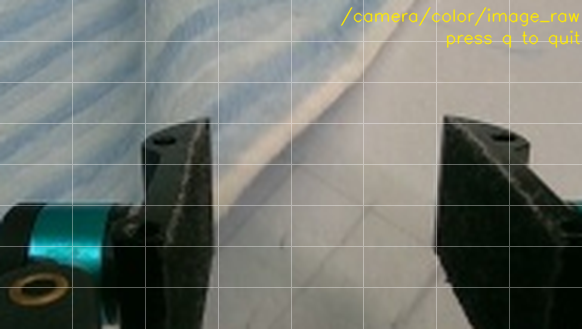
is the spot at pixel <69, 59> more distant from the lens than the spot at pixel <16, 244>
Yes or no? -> yes
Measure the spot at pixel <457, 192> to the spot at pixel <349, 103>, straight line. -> 6.9 centimeters
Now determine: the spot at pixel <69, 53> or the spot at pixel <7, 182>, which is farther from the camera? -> the spot at pixel <69, 53>
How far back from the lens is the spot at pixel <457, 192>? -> 9.8 centimeters
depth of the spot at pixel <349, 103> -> 16.4 centimeters
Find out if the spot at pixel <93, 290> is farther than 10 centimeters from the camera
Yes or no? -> no
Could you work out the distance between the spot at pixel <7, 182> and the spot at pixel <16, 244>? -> 8.0 centimeters
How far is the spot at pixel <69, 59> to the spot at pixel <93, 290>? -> 12.0 centimeters
